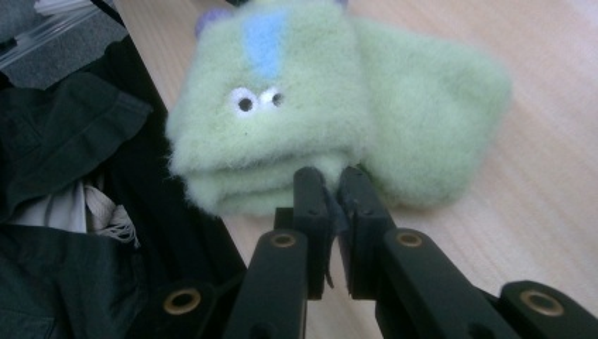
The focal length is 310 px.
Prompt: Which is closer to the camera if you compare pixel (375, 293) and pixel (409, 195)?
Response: pixel (375, 293)

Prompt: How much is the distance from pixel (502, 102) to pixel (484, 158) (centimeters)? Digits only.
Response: 2.5

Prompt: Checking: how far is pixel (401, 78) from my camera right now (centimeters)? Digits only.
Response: 12.5

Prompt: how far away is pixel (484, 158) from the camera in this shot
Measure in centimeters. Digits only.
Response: 12.3

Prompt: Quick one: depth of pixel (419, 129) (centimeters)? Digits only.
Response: 12.5

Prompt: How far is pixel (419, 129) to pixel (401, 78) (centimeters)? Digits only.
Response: 2.2

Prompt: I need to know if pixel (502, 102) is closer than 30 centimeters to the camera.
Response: Yes

